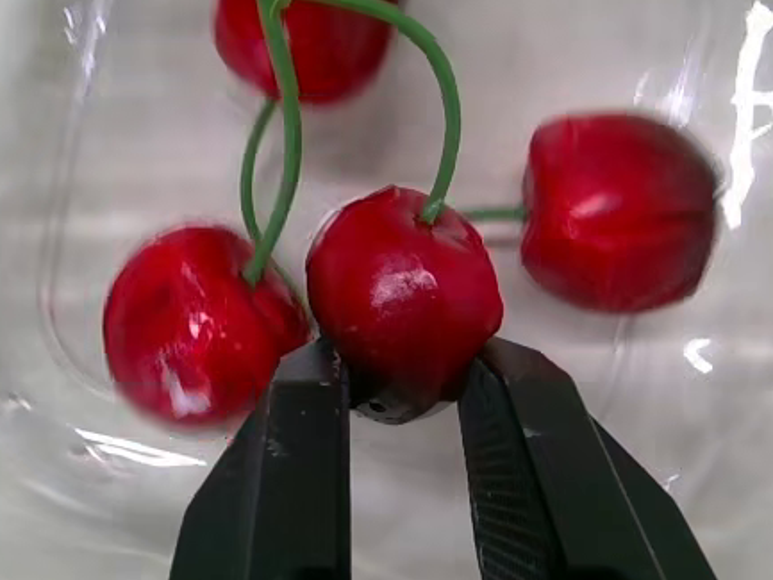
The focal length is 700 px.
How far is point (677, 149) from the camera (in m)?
0.101
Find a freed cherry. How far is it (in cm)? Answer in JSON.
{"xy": [195, 339], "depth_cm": 9.4}
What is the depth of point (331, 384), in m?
0.082
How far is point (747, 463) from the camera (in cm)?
12.5
